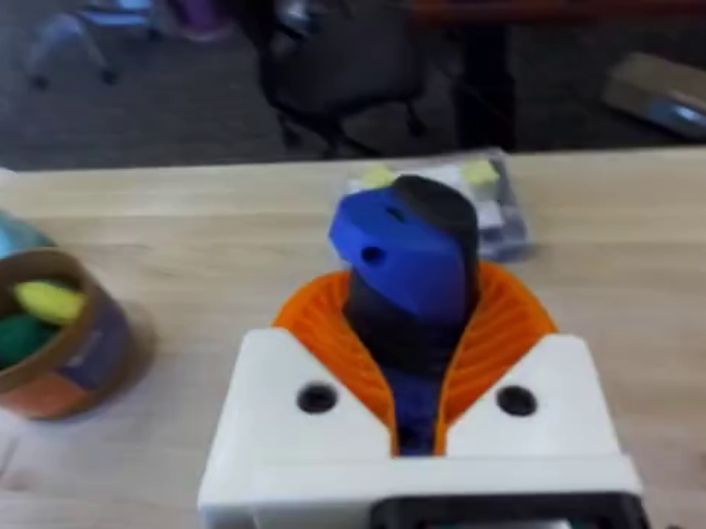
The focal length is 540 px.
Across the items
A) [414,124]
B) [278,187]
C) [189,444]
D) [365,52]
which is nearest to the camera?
[189,444]

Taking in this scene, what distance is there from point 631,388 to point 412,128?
184.3cm

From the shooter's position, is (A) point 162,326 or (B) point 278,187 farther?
(B) point 278,187

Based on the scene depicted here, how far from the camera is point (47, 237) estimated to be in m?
0.703

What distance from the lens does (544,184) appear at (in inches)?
24.18

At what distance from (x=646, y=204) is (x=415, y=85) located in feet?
4.076

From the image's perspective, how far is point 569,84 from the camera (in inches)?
87.57

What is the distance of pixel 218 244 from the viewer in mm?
637

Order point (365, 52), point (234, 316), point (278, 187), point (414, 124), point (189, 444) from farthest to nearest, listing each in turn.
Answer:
point (414, 124) → point (365, 52) → point (278, 187) → point (234, 316) → point (189, 444)

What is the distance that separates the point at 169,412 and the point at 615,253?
0.457 metres

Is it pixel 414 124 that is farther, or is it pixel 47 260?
pixel 414 124

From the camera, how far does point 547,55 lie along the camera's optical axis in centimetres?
239.2

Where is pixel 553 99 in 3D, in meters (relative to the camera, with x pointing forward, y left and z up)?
(2.172, -0.837, 0.692)

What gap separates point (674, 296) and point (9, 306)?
65.9 centimetres

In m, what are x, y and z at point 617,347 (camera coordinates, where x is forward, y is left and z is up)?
(0.463, -0.236, -0.075)

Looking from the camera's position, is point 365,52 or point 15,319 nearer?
point 15,319

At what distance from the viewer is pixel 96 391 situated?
1.689 ft

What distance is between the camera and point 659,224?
21.48 inches

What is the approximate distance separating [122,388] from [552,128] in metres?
1.937

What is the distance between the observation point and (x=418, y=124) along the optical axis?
2172 millimetres

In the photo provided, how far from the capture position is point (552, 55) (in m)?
2.386

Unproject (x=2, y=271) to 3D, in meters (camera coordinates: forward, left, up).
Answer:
(0.567, 0.347, -0.006)

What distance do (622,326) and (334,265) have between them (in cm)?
29.4
